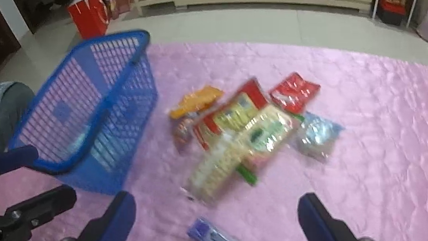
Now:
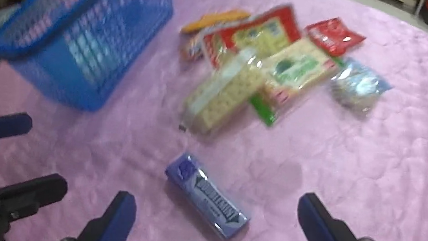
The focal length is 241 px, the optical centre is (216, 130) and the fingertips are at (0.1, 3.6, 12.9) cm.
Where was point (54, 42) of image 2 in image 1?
[85, 158]
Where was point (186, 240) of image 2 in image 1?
out of view
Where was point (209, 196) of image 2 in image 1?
out of view
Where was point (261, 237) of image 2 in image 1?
out of view
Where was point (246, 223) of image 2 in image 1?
out of view
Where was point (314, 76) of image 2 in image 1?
[280, 137]
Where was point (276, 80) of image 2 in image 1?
[252, 149]
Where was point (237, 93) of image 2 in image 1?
[226, 167]
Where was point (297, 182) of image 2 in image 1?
[281, 221]
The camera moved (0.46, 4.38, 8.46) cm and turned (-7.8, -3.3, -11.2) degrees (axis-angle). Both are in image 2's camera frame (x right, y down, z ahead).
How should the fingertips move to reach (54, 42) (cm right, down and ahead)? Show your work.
In image 1: (85, 158)
Lens distortion: too large to triangulate
Estimated depth ≈ 16.2 cm
Right of the camera ≈ -14.0 cm
Down from the camera ≈ -7.6 cm
From the fingertips = (right, down, depth) - fingertips = (-14.0, -7.6, 16.2) - (0.1, 3.6, 12.9) = (-14.1, -11.2, 3.3) cm
Would closing now pinch that exact spot? no
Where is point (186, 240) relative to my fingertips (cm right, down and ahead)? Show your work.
In image 1: out of view, so can't triangulate
Estimated depth ≈ 18.1 cm
Right of the camera ≈ -2.4 cm
Down from the camera ≈ 9.1 cm
From the fingertips = (right, down, depth) - fingertips = (-2.4, 9.1, 18.1) - (0.1, 3.6, 12.9) = (-2.5, 5.5, 5.2) cm
Would closing now pinch that exact spot? no
